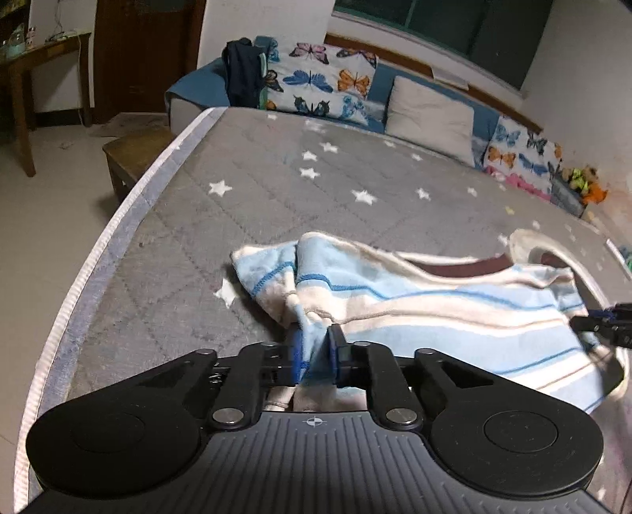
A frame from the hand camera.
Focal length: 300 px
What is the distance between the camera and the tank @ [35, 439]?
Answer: I don't see any tank in this image.
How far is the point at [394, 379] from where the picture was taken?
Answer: 7.8cm
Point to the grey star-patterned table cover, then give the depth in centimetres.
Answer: [277, 189], 29.8cm
